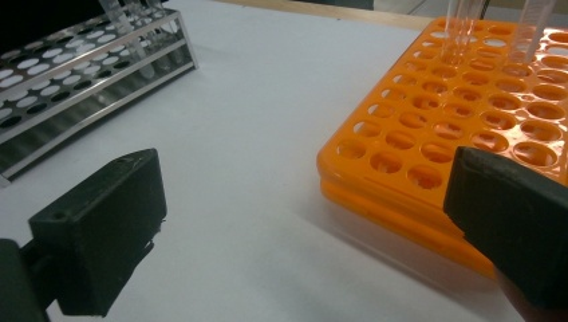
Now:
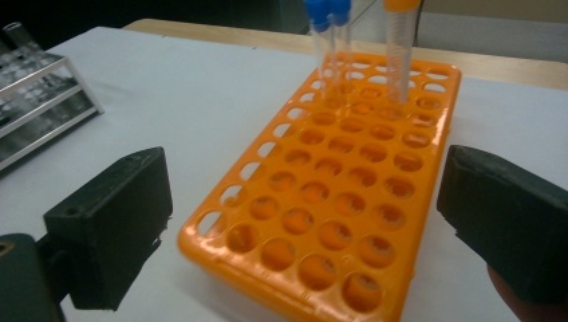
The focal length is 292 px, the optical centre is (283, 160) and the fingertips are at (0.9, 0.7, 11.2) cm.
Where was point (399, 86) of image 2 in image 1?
[522, 48]
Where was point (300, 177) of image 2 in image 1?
[431, 118]
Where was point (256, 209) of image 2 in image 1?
[393, 141]
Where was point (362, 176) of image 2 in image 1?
[496, 120]
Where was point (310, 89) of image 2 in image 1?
[421, 48]
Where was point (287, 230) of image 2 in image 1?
[428, 158]
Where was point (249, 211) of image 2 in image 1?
[386, 141]
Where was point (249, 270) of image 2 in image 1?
[397, 187]
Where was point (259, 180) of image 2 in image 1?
[389, 118]
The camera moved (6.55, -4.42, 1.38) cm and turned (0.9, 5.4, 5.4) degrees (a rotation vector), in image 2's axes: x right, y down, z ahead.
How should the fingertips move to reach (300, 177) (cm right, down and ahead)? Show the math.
In image 1: (431, 118)
Lens distortion: small
Without the rotation = (431, 118) rotated by (-0.9, -5.4, -5.4) degrees = (394, 112)
Disparity in x = 394 - 300 = 94 px
Pixels from centre = 394 - 283 = 111 px
Depth = (focal length · move right - pixels from centre · move ahead) / disparity = (292 · 6.55 - 111 · 1.38) / 94 = (1912.6 - 153.18) / 94 = 1759.42 / 94 = 18.7 cm
Right of the camera = (x - centre x) · depth / focal length = (300 - 283) · 18.7 / 292 = 1.1 cm
Down from the camera = (y - centre y) · depth / focal length = (177 - 160) · 18.7 / 292 = 1.1 cm
Offset = (right, down, depth) - fingertips = (1.1, 1.1, 18.7) - (0.9, 0.7, 11.2) = (0.2, 0.4, 7.5) cm
Would the fingertips close on that exact spot? no
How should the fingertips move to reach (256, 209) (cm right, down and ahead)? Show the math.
In image 1: (393, 141)
Lens distortion: small
Without the rotation = (393, 141) rotated by (-0.9, -5.4, -5.4) degrees = (361, 137)
Disparity in x = 361 - 256 = 105 px
Pixels from centre = 361 - 283 = 78 px
Depth = (focal length · move right - pixels from centre · move ahead) / disparity = (292 · 6.55 - 78 · 1.38) / 105 = (1912.6 - 107.64) / 105 = 1804.96 / 105 = 17.2 cm
Right of the camera = (x - centre x) · depth / focal length = (256 - 283) · 17.2 / 292 = -1.6 cm
Down from the camera = (y - centre y) · depth / focal length = (209 - 160) · 17.2 / 292 = 2.9 cm
Offset = (right, down, depth) - fingertips = (-1.6, 2.9, 17.2) - (0.9, 0.7, 11.2) = (-2.5, 2.2, 6.0) cm
Would the fingertips close on that exact spot? no
